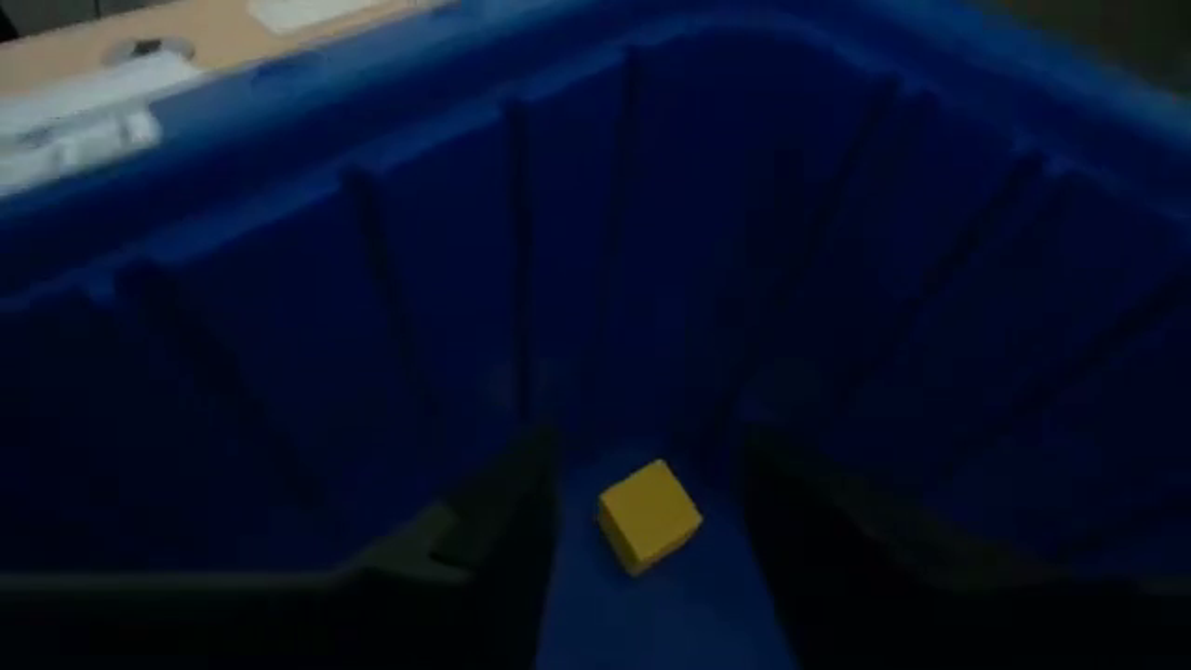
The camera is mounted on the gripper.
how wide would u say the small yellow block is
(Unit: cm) 3.7
